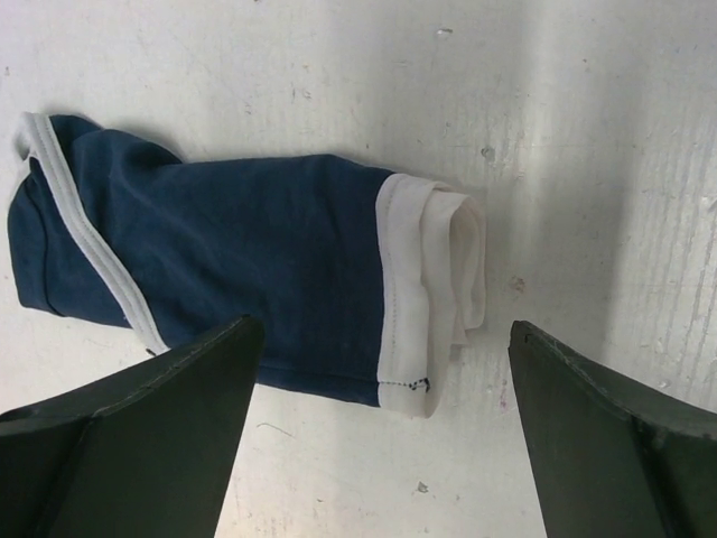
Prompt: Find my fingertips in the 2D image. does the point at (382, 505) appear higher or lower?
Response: lower

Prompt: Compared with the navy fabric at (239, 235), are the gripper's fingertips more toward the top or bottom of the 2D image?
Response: bottom

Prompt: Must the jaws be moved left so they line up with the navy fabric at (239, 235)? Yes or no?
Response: yes

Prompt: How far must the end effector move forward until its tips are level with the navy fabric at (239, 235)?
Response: 39 millimetres

